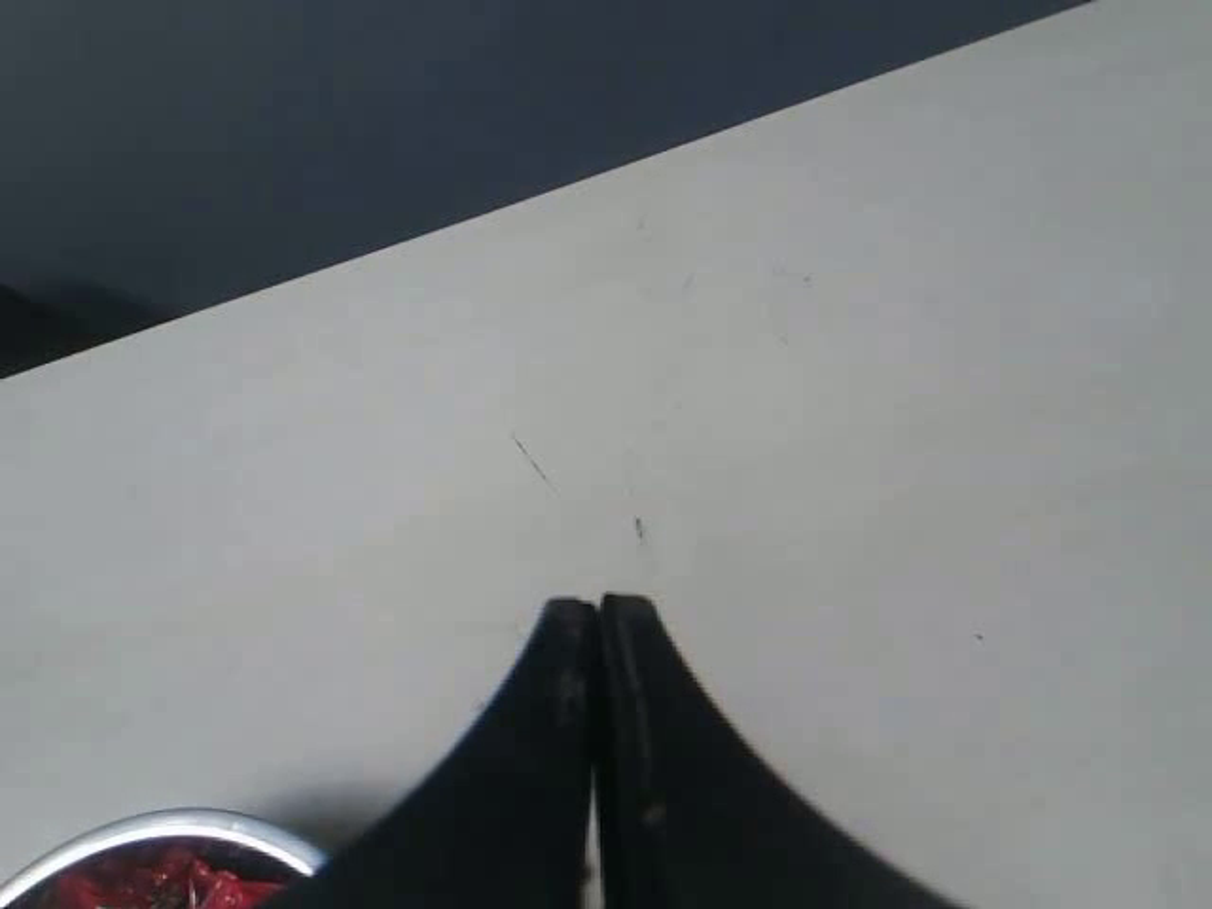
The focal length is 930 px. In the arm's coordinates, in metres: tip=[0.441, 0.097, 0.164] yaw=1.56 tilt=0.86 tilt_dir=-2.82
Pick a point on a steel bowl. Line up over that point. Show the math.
Steel bowl: pixel (250, 847)
Going straight down, the gripper lands at: (810, 779)
Error right in the image ≈ -0.166 m
Error up in the image ≈ -0.020 m
Image right, in the arm's axes = (cos(yaw), sin(yaw)) = (cos(1.56), sin(1.56)) = (0.011, 1.000)
Image up, in the arm's axes = (-sin(yaw), cos(yaw)) = (-1.000, 0.011)
Move = error right × image right + error up × image up = -0.166 × (0.011, 1.000) + (-0.020) × (-1.000, 0.011) = (0.018, -0.166) m
Target = tip + move = (0.441, 0.097) + (0.018, -0.166) = (0.459, -0.069) m
Length of the move = √(0.018² + (-0.166)²) = 0.167 m
Lined up before moving (within 0.02 m)? 0.167 ≥ 0.02, so no
